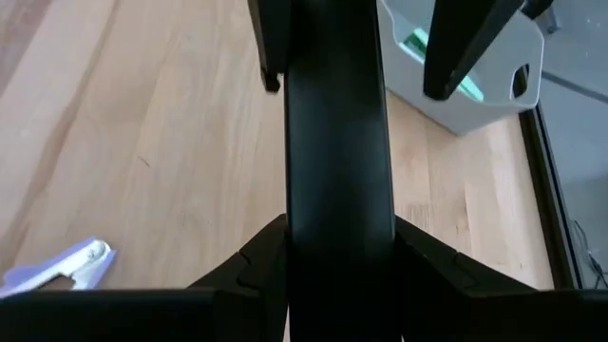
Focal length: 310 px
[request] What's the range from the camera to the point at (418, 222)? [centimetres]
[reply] 30.6 centimetres
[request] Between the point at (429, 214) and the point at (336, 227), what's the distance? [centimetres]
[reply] 26.2 centimetres
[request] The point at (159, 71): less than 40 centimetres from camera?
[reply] Yes
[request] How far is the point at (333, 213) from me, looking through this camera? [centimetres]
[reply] 8.3 centimetres
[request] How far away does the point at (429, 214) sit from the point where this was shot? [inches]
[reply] 12.4 inches
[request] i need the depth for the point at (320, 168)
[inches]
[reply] 3.4 inches
